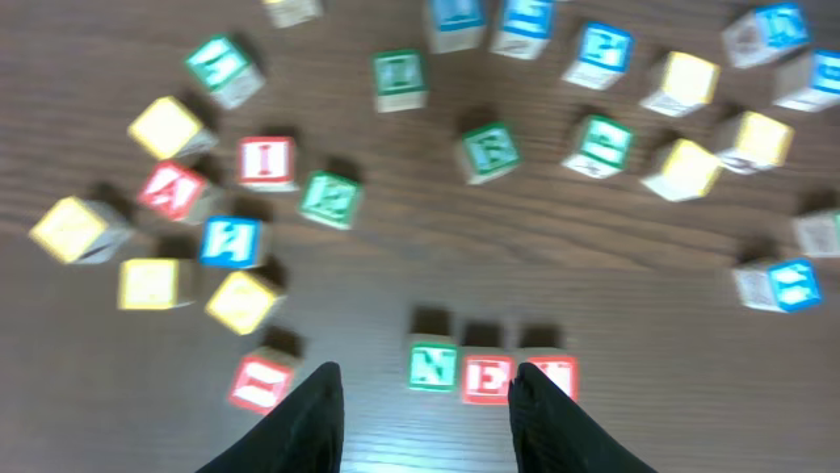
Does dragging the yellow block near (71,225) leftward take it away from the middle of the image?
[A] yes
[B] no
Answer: [A] yes
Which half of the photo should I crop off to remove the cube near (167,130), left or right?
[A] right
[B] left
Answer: [B] left
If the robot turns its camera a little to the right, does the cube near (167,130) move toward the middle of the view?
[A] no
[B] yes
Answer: [A] no
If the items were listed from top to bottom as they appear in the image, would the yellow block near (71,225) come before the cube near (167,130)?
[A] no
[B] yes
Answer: [A] no
